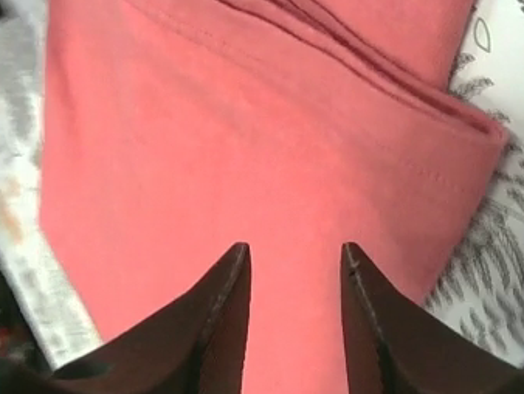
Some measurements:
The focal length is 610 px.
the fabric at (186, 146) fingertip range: 3.9 inches
